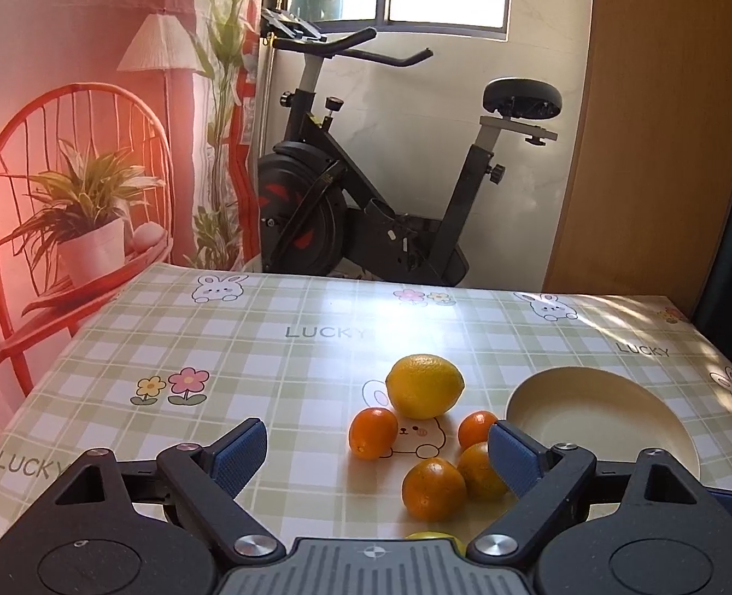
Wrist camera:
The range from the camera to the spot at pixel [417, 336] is 45 cm.
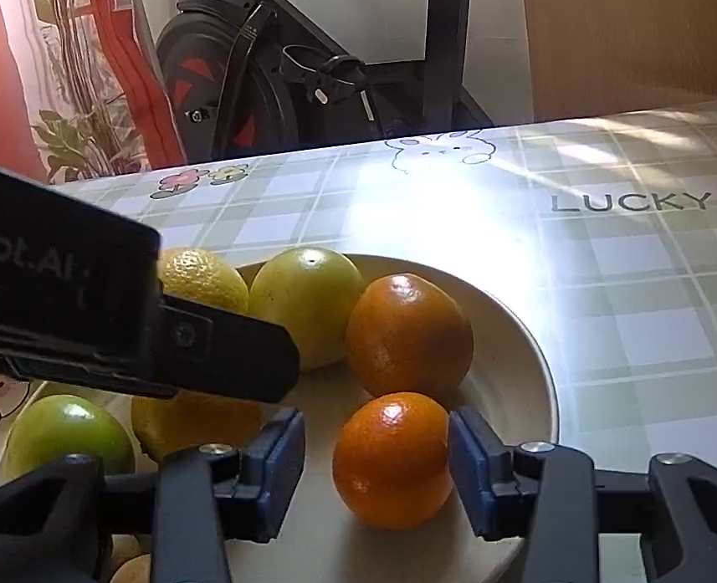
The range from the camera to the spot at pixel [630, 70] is 49 cm.
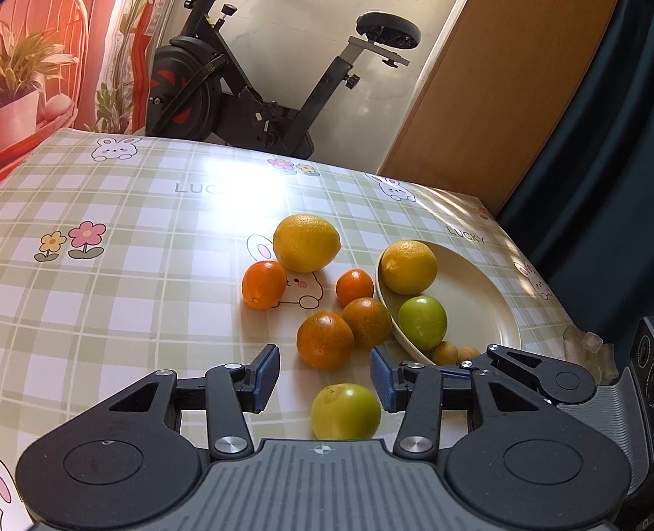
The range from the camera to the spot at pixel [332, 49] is 106 cm.
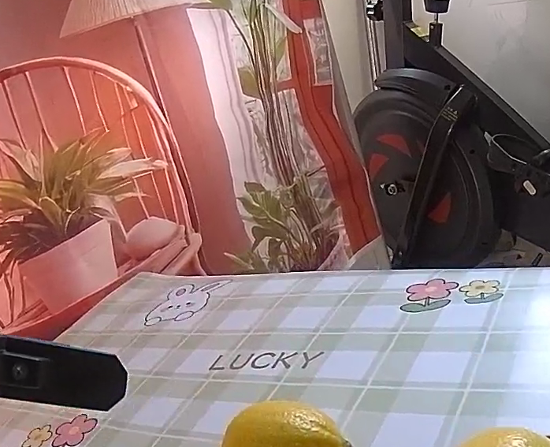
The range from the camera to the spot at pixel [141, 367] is 47 cm.
